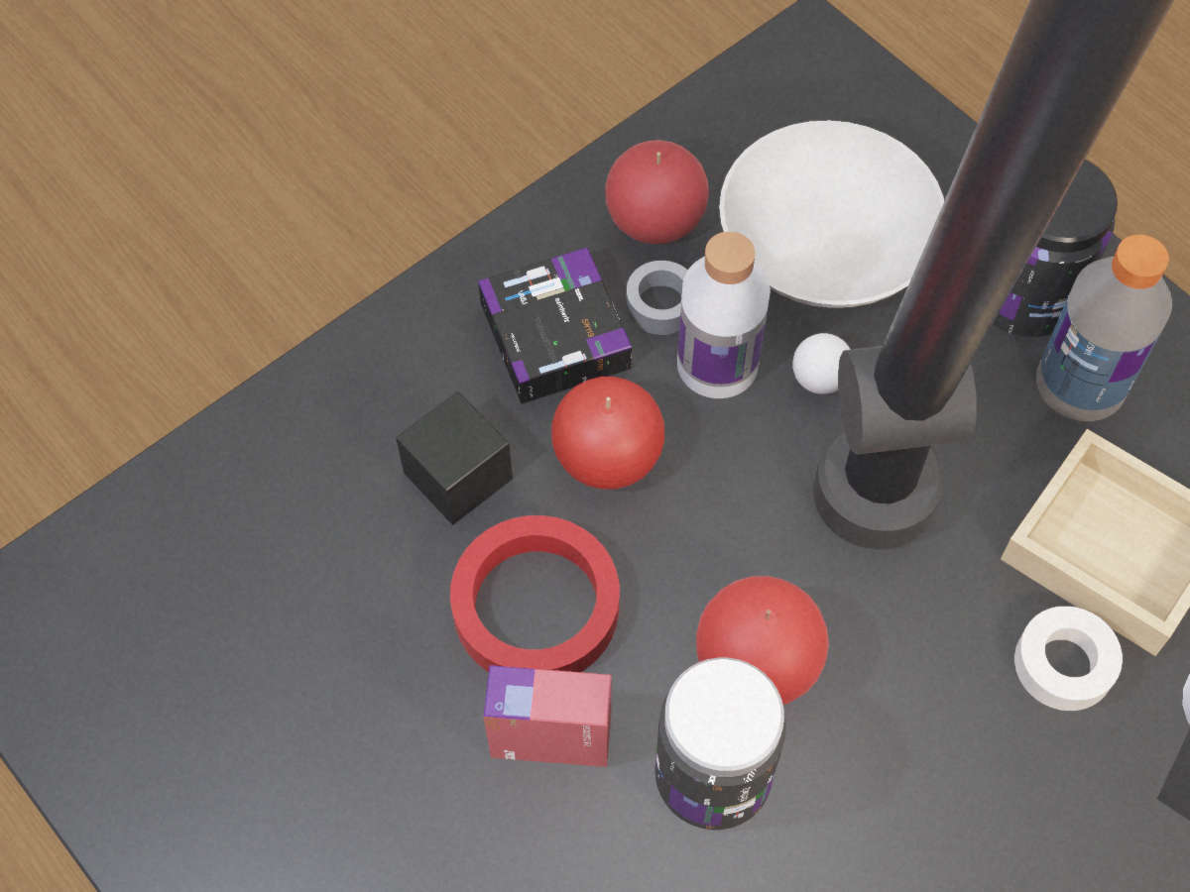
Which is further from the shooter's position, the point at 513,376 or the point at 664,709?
the point at 513,376

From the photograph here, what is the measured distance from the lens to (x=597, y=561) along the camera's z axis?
1.050m

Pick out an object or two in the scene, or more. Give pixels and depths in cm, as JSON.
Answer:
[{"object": "bottle", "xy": [723, 318], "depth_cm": 105.0}, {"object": "bowl", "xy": [832, 211], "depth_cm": 119.8}]

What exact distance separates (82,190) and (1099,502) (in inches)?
54.51

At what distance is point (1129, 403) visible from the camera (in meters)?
1.128

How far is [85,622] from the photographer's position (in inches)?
41.64

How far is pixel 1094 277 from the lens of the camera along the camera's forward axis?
1.035m

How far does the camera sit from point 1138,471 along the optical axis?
107.1 centimetres

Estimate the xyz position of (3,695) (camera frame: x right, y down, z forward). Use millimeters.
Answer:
(-359, 151, 1036)

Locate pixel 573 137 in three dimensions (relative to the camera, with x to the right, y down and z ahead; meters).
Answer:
(-0.026, -0.377, 2.085)

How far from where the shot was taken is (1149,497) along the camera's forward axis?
3.557 ft

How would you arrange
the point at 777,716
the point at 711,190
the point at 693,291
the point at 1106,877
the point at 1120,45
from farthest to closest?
the point at 711,190
the point at 693,291
the point at 1106,877
the point at 777,716
the point at 1120,45

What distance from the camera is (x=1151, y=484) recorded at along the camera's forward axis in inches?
42.22

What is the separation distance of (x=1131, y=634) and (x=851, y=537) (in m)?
0.179

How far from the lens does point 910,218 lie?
117.9 centimetres

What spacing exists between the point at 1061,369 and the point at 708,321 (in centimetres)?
23.3

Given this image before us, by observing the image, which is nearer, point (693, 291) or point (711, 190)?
point (693, 291)

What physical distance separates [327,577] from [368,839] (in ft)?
0.559
